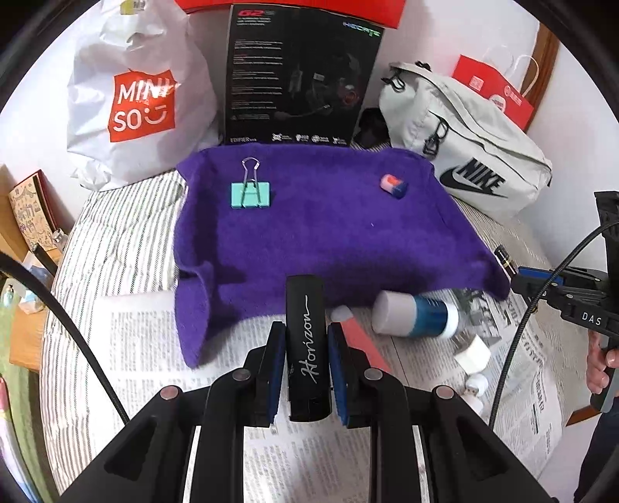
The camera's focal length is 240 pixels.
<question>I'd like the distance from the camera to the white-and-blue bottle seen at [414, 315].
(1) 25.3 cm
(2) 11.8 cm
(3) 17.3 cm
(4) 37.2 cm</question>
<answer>3</answer>
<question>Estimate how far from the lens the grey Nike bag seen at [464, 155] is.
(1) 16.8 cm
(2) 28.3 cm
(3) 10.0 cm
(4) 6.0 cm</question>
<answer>2</answer>
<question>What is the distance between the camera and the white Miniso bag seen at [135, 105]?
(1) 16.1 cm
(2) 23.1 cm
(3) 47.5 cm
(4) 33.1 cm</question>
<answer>1</answer>
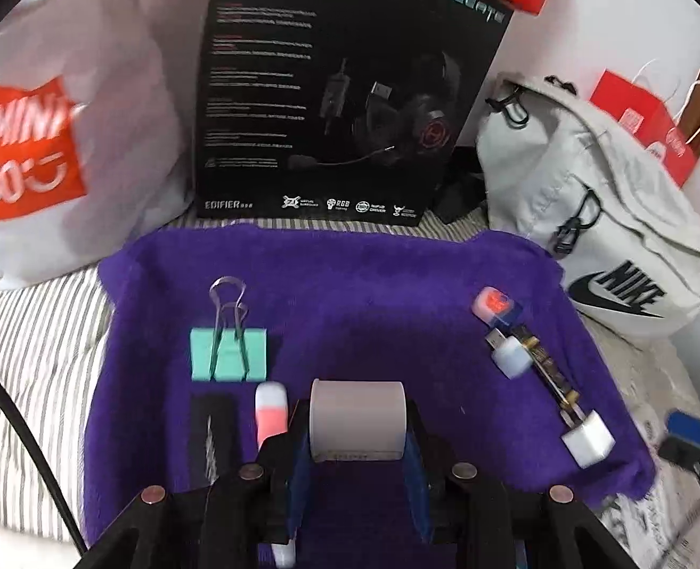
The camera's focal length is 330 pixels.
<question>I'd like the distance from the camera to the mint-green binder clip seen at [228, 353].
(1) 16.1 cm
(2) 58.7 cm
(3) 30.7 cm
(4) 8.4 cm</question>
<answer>1</answer>
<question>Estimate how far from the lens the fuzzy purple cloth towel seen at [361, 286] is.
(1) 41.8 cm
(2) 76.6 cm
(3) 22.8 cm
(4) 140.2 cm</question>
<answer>3</answer>
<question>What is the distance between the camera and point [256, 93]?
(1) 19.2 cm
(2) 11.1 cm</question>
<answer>1</answer>
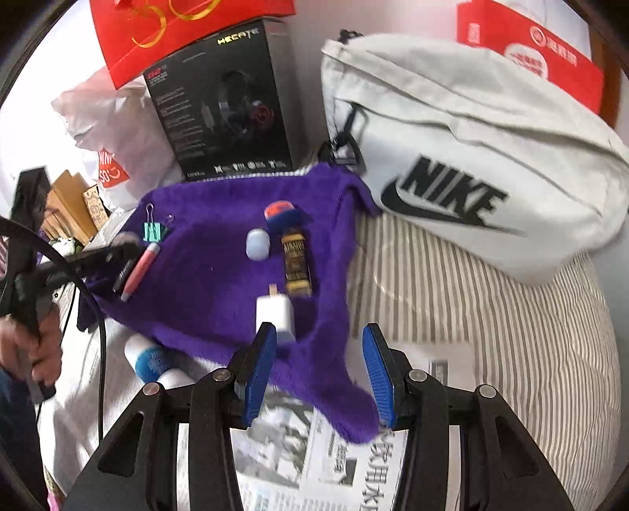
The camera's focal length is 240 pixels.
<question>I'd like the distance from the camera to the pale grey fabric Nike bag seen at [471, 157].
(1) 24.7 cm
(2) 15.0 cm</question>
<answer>2</answer>
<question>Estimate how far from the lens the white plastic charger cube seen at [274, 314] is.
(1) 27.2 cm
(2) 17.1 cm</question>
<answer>2</answer>
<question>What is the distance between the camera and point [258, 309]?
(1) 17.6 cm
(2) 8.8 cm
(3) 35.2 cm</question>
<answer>1</answer>
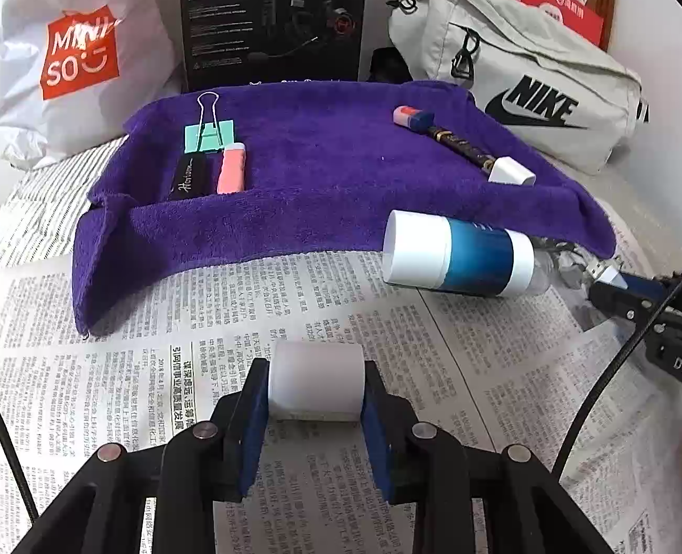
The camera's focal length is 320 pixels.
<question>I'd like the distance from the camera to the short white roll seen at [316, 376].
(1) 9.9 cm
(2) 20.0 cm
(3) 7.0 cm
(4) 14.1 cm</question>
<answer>1</answer>
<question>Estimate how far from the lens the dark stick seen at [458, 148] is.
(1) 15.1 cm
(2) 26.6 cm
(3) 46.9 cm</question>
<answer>2</answer>
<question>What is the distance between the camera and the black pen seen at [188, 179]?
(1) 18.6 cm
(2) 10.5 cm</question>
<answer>1</answer>
